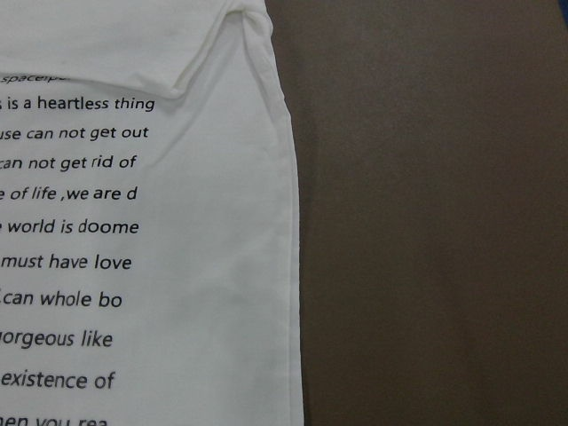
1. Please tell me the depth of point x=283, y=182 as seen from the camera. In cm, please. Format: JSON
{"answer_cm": 25.8}
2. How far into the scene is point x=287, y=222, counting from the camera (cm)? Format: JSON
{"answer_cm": 25.0}
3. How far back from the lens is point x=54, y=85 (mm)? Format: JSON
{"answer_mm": 290}
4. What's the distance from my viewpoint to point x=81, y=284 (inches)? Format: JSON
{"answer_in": 9.6}
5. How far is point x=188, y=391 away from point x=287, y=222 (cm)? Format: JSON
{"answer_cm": 10.9}
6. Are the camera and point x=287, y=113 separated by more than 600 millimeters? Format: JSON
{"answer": false}
